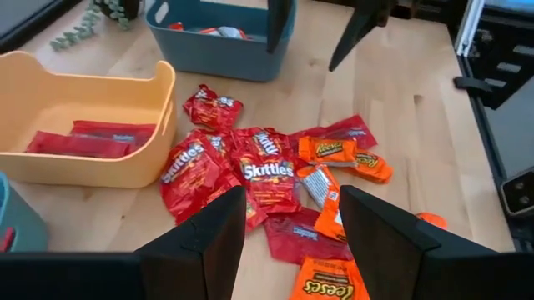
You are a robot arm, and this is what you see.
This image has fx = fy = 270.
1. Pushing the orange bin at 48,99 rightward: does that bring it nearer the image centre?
yes
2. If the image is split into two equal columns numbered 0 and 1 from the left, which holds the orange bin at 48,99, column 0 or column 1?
column 0
